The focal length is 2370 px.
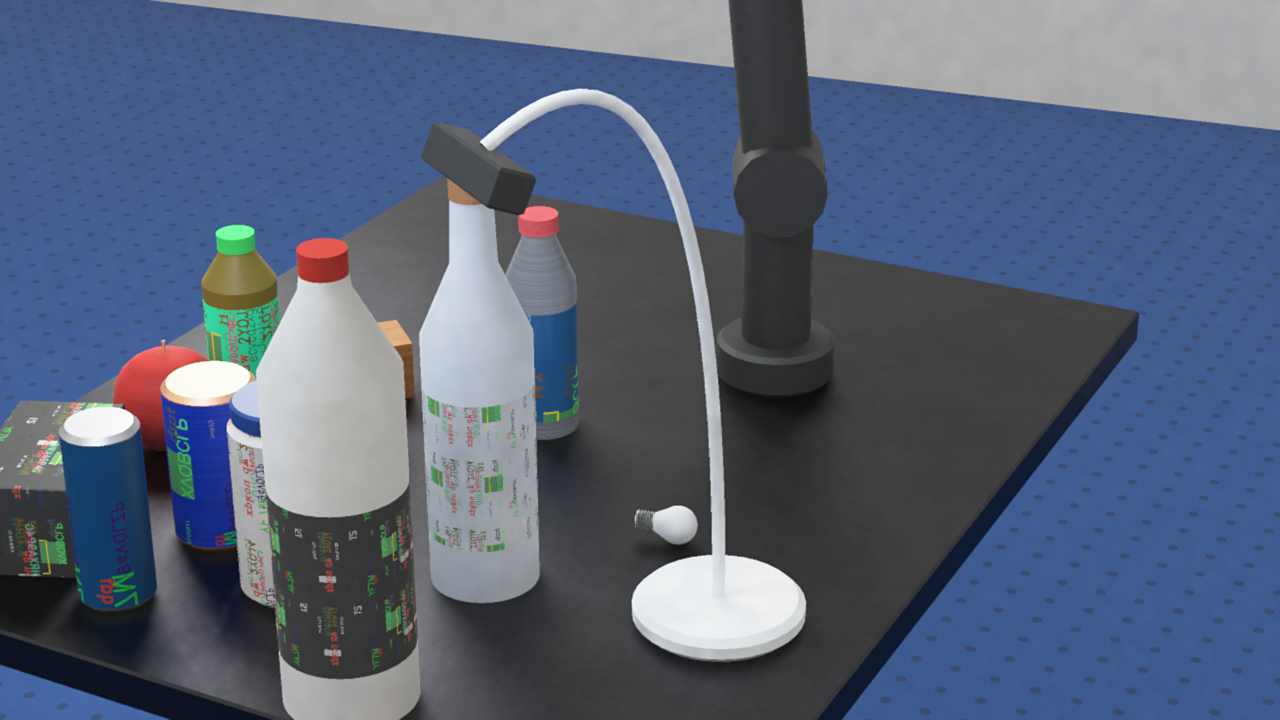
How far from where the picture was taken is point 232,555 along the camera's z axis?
66.29 inches

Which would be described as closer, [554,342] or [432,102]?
[554,342]

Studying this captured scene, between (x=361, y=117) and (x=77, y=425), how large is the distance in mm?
2906

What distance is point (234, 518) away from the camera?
167.8 cm

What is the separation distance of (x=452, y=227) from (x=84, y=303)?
7.417ft

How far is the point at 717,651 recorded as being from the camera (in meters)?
1.548

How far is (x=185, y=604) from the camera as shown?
5.329ft

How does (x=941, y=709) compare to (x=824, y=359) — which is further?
(x=941, y=709)

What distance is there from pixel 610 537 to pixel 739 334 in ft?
0.953

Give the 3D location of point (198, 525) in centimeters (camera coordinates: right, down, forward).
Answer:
(-31.3, 11.7, 167.7)

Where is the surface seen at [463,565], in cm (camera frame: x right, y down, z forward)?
(-12.0, 14.0, 161.4)

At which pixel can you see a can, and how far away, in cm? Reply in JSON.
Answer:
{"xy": [201, 451], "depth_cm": 165.0}

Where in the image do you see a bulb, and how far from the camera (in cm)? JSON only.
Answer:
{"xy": [669, 523], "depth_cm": 168.1}

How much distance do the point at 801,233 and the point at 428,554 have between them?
410mm

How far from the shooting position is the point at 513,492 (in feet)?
5.237

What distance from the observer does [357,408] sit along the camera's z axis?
4.567 ft

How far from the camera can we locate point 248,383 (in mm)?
1600

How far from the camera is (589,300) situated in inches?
81.89

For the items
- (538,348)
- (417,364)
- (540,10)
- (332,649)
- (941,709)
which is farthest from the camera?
(540,10)
